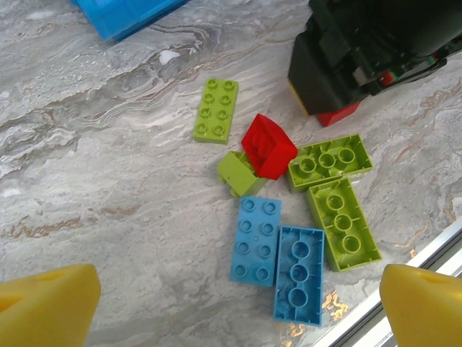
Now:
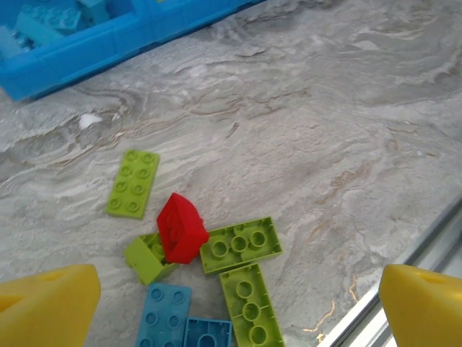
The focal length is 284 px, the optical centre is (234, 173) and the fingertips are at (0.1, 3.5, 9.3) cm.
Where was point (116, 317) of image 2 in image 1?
[211, 228]
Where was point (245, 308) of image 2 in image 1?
[336, 219]
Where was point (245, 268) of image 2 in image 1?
[334, 183]
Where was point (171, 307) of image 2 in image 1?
[264, 216]
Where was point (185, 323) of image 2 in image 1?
[278, 230]
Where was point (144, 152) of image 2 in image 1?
[225, 80]
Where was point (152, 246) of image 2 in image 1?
[243, 162]
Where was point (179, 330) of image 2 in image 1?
[273, 236]
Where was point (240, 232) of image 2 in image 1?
[326, 150]
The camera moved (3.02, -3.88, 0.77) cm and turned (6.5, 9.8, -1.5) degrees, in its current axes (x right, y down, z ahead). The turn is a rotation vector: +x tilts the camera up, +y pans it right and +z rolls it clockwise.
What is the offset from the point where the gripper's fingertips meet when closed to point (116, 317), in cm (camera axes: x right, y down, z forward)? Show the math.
In image 1: (211, 228)
Lens distortion: small
With the camera's turn undone = (211, 228) rotated by (-6.5, -9.8, 1.5) degrees = (157, 263)
Parallax in y = 263 - 317 = -54 px
Pixels from centre = 263 - 173 = 90 px
Depth = (focal length * move down - pixels from centre * move ahead) / parallax = (284 * (-3.88) - 90 * 0.77) / (-54) = (-1101.92 - 69.3) / (-54) = -1171.22 / (-54) = 21.7 cm
Right of the camera = (x - centre x) * depth / focal length = (116 - 234) * 21.7 / 284 = -9.0 cm
Down from the camera = (y - centre y) * depth / focal length = (317 - 173) * 21.7 / 284 = 11.0 cm
Offset = (right, down, depth) - fingertips = (-9.0, 11.0, 21.7) - (0.1, 3.5, 9.3) = (-9.1, 7.5, 12.4) cm
Between the fingers? no
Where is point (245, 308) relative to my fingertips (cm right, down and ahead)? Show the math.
In image 1: (336, 219)
Lens distortion: small
With the camera's turn undone = (336, 219) rotated by (-6.5, -9.8, 1.5) degrees = (284, 252)
Parallax in y = 252 - 308 = -56 px
Pixels from centre = 252 - 173 = 79 px
Depth = (focal length * move down - pixels from centre * move ahead) / parallax = (284 * (-3.88) - 79 * 0.77) / (-56) = (-1101.92 - 60.83) / (-56) = -1162.75 / (-56) = 20.8 cm
Right of the camera = (x - centre x) * depth / focal length = (245 - 234) * 20.8 / 284 = 0.8 cm
Down from the camera = (y - centre y) * depth / focal length = (308 - 173) * 20.8 / 284 = 9.9 cm
Offset = (right, down, depth) - fingertips = (0.8, 9.9, 20.8) - (0.1, 3.5, 9.3) = (0.7, 6.4, 11.5) cm
Between the fingers? no
